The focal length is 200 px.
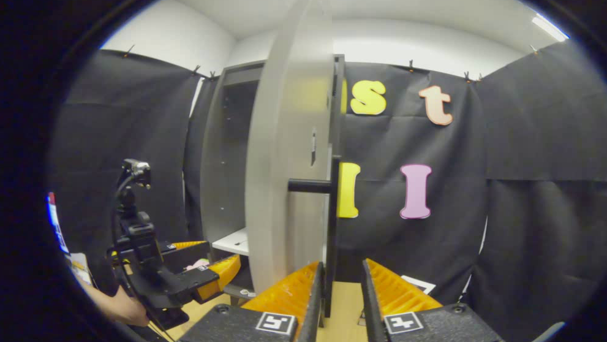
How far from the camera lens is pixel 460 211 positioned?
0.67m

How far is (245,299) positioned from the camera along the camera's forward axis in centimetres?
43.8

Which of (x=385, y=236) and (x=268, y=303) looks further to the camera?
(x=385, y=236)

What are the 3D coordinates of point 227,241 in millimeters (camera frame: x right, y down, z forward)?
(-226, 220, 497)

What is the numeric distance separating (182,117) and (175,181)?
1.379 ft

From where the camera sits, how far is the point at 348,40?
1.11 m

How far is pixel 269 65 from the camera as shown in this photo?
118mm

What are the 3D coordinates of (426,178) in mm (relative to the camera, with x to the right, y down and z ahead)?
(529, 26, 729)

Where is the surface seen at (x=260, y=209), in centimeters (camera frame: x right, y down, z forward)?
(-2.7, 2.6, 11.4)

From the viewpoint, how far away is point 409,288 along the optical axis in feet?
0.26

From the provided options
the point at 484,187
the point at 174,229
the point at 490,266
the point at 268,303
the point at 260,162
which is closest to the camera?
the point at 268,303

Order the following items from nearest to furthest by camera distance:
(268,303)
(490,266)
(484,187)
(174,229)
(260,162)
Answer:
(268,303)
(260,162)
(490,266)
(484,187)
(174,229)

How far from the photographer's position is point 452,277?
0.61 metres

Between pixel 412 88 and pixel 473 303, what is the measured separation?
141.7 cm

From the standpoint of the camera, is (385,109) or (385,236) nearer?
(385,236)

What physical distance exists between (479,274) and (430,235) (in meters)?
0.42

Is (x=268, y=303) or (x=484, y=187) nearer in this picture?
(x=268, y=303)

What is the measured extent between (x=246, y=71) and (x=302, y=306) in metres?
0.68

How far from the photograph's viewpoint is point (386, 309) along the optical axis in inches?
2.49

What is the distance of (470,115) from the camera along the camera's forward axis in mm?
749

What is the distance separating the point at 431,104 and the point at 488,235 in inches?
33.41

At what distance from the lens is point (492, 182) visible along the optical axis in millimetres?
625

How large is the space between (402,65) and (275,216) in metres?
1.31
